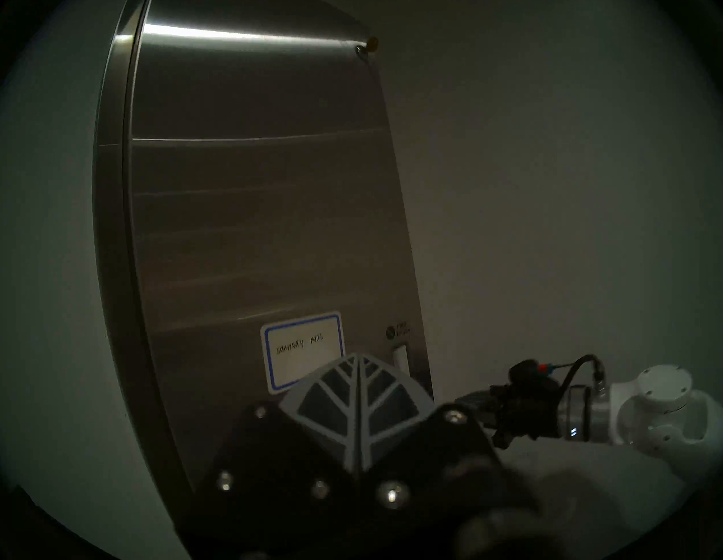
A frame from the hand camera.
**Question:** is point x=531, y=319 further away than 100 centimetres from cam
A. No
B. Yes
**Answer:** A

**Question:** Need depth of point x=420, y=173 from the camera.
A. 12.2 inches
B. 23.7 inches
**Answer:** B

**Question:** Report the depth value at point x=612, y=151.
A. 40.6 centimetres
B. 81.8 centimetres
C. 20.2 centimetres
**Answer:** A

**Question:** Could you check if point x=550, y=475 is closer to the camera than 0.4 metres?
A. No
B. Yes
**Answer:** A

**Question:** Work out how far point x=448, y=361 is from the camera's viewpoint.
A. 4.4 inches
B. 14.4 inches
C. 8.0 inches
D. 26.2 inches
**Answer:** D

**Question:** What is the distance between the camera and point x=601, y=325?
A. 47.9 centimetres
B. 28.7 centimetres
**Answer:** A

